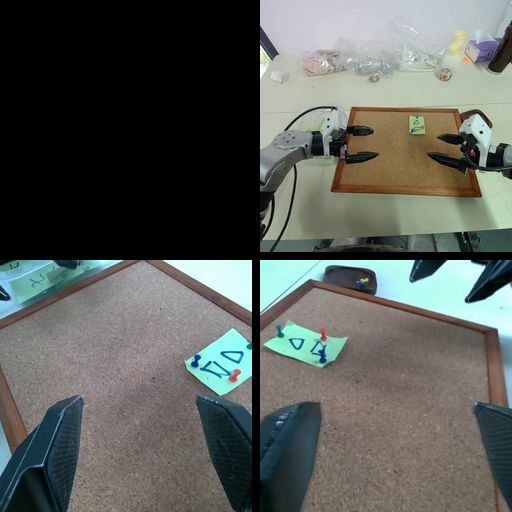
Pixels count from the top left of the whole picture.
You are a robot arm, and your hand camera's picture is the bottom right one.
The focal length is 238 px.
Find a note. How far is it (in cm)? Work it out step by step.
Pixel: (306, 344)
Edge pixels: (277, 336), (338, 353)
Span in the image = sqrt((338 - 277)^2 + (353 - 336)^2) = 63 px
True span ≈ 7.2 cm
Distance from the camera = focal length * true span / span in the image = 238 * 7.2 / 63 = 27.2 cm
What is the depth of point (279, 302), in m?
0.315
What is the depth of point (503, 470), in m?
0.079
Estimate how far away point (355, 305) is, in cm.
33.9
